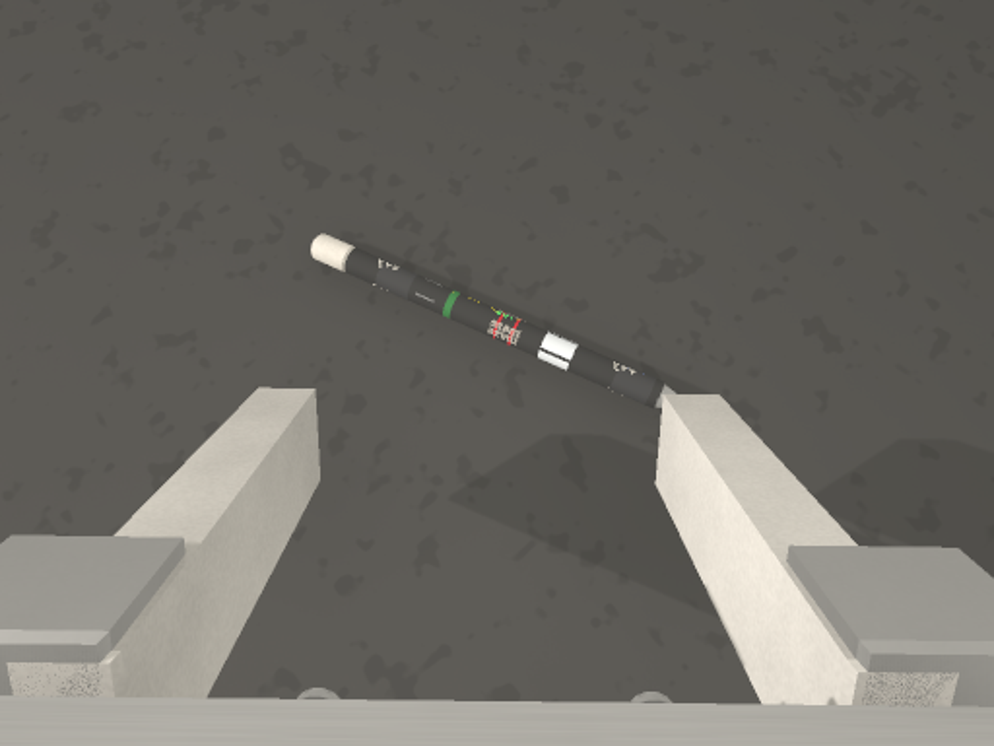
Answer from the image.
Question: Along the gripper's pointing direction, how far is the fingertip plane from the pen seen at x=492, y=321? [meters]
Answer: 0.041 meters along the approach axis.

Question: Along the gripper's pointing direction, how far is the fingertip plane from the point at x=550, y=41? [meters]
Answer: 0.119 meters along the approach axis.

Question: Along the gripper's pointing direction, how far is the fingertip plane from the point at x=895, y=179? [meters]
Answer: 0.083 meters along the approach axis.

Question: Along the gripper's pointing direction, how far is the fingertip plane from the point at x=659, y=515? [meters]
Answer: 0.014 meters along the approach axis.

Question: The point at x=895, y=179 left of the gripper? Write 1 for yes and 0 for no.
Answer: 0

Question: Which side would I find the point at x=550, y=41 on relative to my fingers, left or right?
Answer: Right, as far as I can tell.

